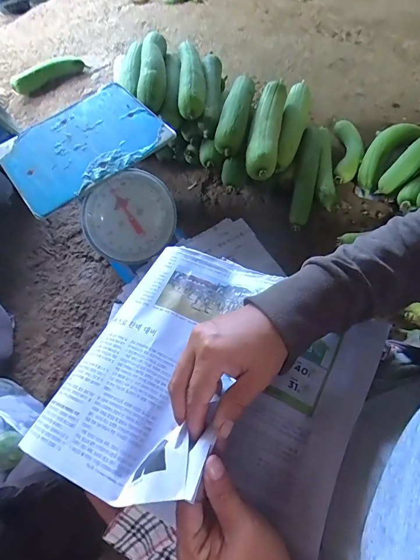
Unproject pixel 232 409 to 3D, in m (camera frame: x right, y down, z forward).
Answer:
(0.018, 0.102, 0.259)

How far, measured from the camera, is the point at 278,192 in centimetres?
86.1

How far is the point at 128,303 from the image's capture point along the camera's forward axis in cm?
40.5

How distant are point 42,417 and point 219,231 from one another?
60.6 centimetres

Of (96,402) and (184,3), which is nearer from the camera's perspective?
(96,402)

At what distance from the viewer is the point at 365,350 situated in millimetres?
373

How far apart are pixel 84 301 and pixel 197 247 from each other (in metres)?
0.307

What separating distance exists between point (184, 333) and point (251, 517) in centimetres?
18.4

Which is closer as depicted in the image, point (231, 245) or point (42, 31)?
point (231, 245)

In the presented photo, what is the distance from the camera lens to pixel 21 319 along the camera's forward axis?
801 mm

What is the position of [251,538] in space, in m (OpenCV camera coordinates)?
(0.029, 0.181, 0.231)

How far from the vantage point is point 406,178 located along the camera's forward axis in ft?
2.430

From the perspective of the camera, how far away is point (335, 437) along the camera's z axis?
321 millimetres

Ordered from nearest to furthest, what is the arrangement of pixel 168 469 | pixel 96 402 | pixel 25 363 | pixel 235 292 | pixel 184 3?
pixel 168 469 → pixel 96 402 → pixel 235 292 → pixel 25 363 → pixel 184 3

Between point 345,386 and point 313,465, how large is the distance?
8.5 centimetres

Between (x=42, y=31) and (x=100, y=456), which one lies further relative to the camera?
(x=42, y=31)

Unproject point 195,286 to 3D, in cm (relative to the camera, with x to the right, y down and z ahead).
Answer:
(-1.8, 0.8, 41.1)

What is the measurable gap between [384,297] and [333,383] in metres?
0.111

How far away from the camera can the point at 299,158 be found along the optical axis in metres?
0.850

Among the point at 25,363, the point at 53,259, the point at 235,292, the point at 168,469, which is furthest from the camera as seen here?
the point at 53,259

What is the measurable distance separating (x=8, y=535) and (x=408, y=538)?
623mm

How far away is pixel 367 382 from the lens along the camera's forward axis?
1.129ft

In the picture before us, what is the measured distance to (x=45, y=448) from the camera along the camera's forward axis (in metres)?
0.317
